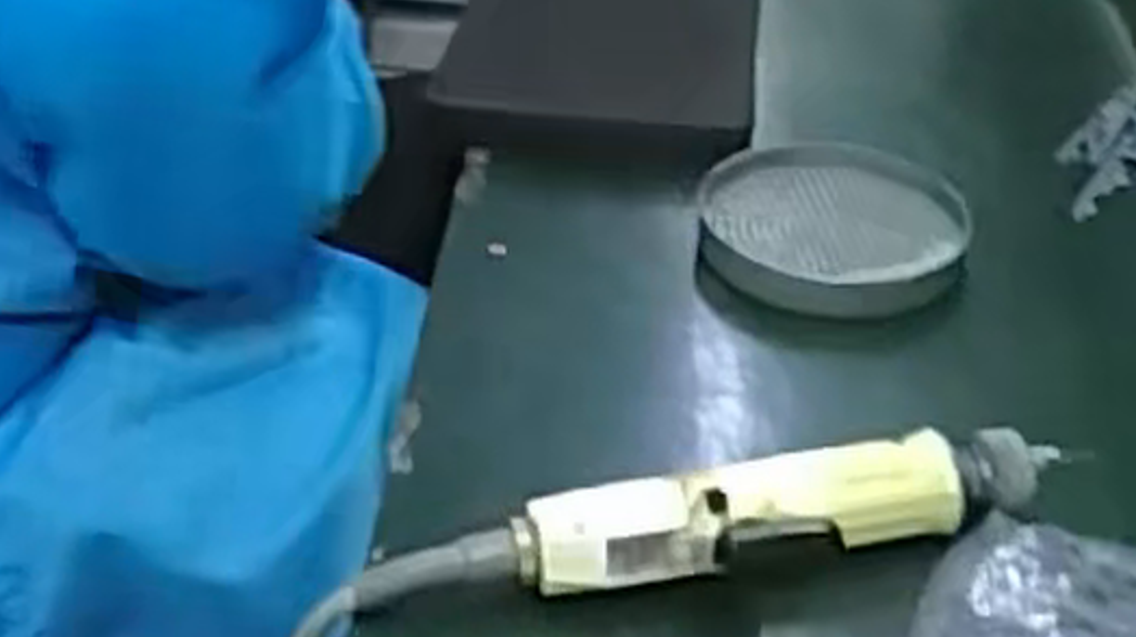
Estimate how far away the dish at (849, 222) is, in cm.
73.0
